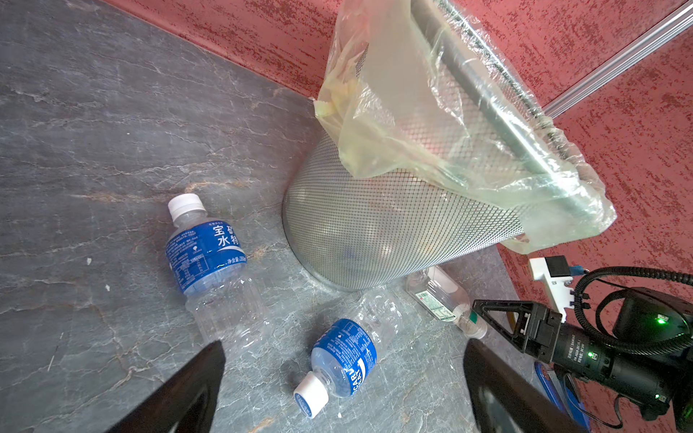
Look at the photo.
For the blue label seen at 203,250 to have a larger x coordinate than the small Pocari Sweat bottle seen at 347,349, which way must the x-axis increase across the image: right or left?

left

If a sideways scanning beam hits the small Pocari Sweat bottle seen at 347,349 after the blue label seen at 203,250, is it travelling toward the right or left?

right

